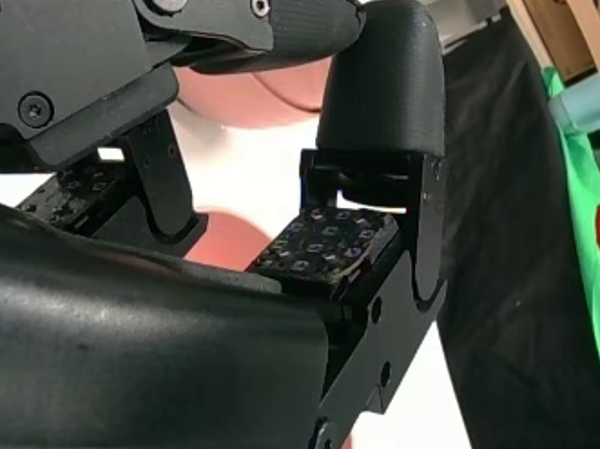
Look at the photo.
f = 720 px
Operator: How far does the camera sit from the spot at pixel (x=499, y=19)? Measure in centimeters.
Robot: The spot at pixel (x=499, y=19) sits about 114.2 centimeters away.
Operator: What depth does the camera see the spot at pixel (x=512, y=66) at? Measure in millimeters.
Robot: Roughly 1079 millimeters.
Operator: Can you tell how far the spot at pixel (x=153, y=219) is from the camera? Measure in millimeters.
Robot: Depth: 122 millimeters.
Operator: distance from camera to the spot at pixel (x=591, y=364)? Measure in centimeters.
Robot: Close to 86.5 centimeters.
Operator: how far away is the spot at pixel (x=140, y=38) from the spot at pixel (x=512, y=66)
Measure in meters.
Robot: approx 1.076 meters
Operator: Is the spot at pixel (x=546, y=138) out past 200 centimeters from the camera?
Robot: no
